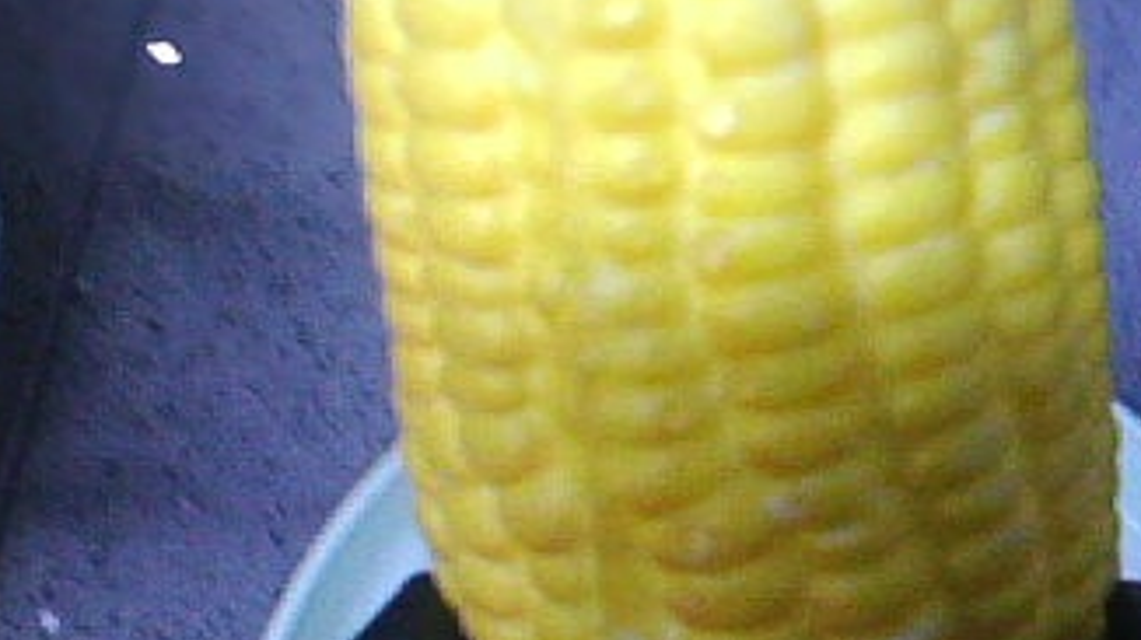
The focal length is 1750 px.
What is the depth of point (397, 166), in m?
0.100
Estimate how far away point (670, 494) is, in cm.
9.8
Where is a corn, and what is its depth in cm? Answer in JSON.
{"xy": [719, 64], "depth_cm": 9.0}
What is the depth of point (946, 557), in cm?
10.3
